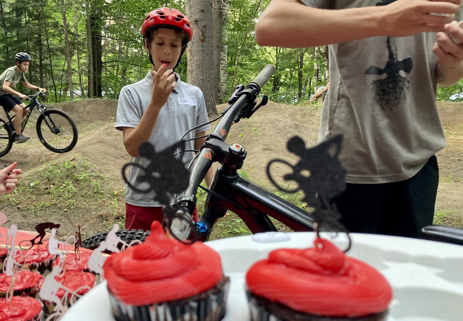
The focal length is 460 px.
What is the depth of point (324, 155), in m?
0.368
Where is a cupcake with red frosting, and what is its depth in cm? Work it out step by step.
Position in the image: (68, 286)
Opposite edges: (42, 300), (92, 274)
Size in the image = √((92 - 42)² + (300 - 274)²) = 56 px
Physical size ≈ 6.3 cm
Distance from the camera = focal length × physical size / size in the image = 460 × 6.3 / 56 = 51.8 cm
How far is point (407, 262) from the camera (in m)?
0.436
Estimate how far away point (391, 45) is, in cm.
59.8
